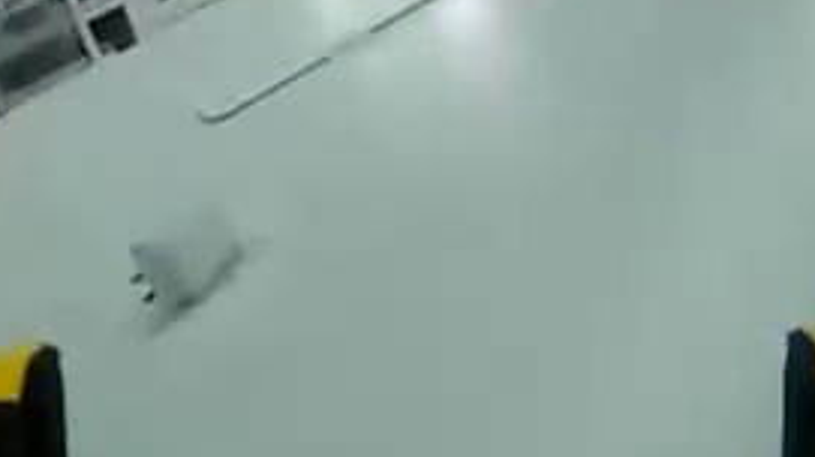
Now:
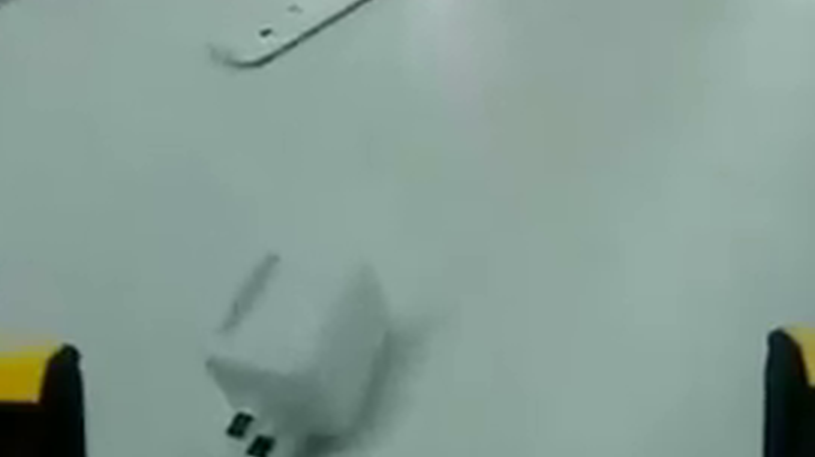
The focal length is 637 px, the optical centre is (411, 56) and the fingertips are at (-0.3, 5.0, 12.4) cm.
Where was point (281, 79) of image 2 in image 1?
[245, 131]
